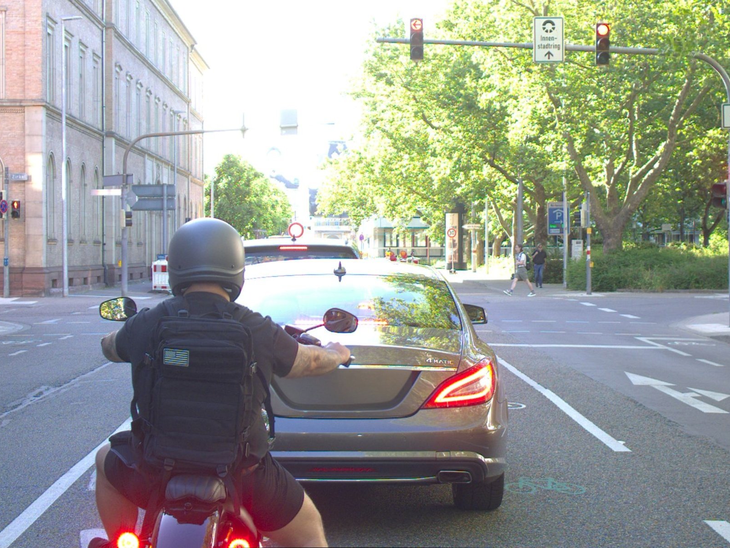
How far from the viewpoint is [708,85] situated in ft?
186

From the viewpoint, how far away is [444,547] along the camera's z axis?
8008 mm

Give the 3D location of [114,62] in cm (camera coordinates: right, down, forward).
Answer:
(-962, -805, 5991)

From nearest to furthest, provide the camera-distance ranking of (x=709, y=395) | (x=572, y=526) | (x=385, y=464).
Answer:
(x=385, y=464) → (x=572, y=526) → (x=709, y=395)

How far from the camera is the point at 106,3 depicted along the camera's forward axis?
190ft

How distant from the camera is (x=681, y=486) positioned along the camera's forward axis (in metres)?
10.2

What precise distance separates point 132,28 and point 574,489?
176 feet

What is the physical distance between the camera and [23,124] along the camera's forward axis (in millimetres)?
48225

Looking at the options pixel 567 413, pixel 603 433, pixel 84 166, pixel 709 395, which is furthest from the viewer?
pixel 84 166

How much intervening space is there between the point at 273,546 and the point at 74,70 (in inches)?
1869

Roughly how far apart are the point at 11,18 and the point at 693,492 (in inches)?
1635

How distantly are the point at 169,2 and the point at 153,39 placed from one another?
544 centimetres

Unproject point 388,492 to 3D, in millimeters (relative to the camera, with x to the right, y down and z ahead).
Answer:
(123, 1116, 8075)

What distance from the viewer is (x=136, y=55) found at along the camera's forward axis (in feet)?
210

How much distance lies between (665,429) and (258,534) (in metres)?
8.95

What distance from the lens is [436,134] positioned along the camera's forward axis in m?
76.6

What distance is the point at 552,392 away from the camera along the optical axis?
1647 centimetres

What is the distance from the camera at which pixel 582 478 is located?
410 inches

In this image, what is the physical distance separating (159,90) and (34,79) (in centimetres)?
2310

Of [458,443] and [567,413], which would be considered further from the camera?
[567,413]

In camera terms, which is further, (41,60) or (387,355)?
(41,60)

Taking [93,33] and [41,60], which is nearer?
[41,60]

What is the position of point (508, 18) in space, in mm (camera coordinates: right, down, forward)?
(4832, -8532, 52512)
